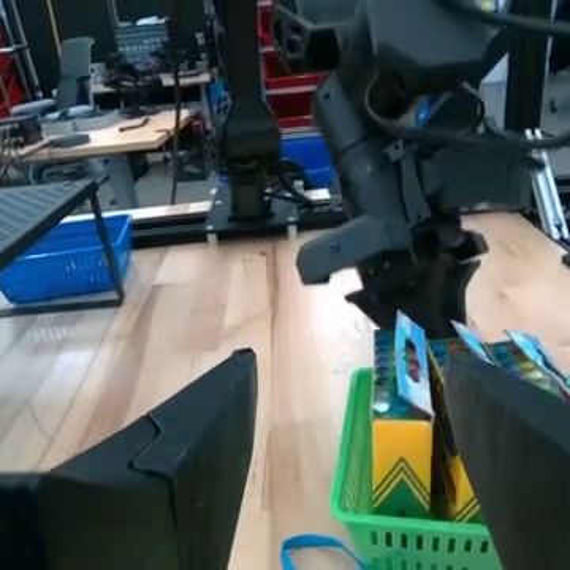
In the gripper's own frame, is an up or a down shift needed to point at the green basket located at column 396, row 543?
down

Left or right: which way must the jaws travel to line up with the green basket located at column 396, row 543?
right

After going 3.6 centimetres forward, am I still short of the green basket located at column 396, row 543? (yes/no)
yes

